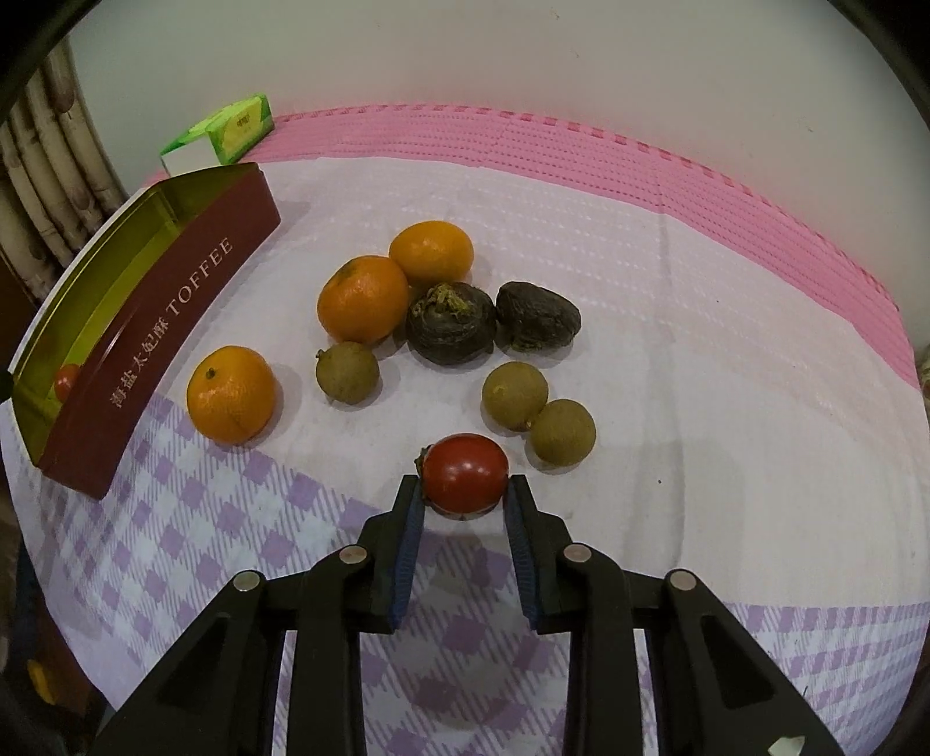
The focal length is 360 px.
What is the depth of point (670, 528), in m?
0.120
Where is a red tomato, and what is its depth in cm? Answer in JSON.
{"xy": [463, 471], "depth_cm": 11.0}
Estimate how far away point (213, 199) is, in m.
0.152
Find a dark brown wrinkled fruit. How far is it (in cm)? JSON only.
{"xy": [537, 318], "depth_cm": 13.5}
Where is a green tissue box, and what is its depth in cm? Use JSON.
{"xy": [237, 127], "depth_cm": 27.0}
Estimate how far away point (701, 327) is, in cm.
16.7
